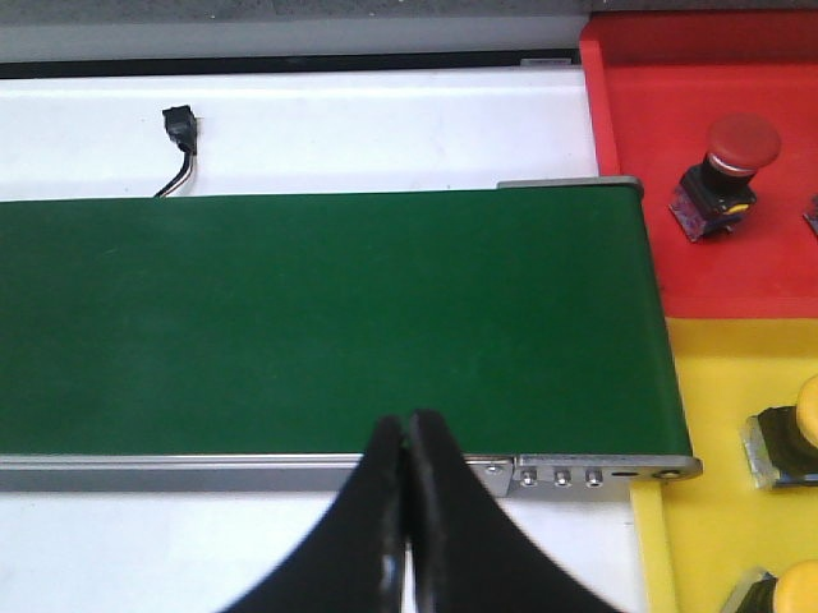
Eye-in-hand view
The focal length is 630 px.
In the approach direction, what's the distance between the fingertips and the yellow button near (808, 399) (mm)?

143

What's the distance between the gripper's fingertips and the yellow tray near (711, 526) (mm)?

265

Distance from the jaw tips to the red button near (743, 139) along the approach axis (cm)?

25.2

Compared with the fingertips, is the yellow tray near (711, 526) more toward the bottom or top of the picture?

bottom

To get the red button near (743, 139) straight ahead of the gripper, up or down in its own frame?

up

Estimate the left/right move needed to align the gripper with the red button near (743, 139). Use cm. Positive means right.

17.7

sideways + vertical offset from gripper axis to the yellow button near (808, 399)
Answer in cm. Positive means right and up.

(17.0, -6.8)

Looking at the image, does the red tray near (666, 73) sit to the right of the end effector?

yes

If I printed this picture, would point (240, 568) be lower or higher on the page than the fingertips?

lower

